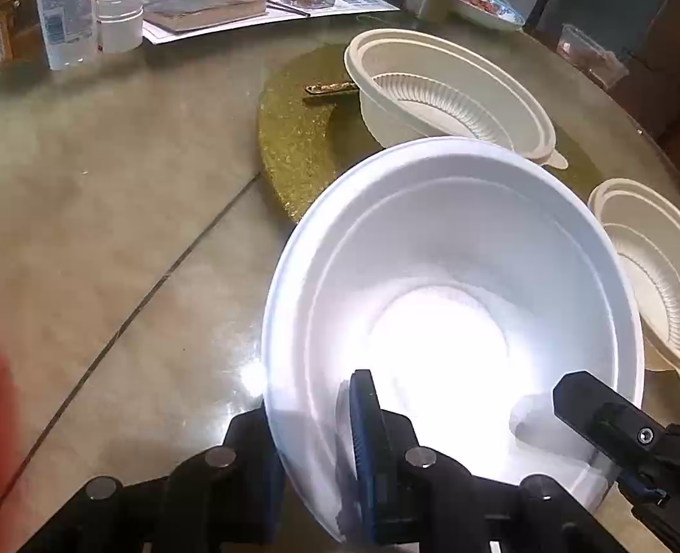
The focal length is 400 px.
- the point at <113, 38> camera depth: 8.7 inches.
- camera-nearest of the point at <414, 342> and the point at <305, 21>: The point at <414, 342>.
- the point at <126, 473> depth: 5.3 inches.
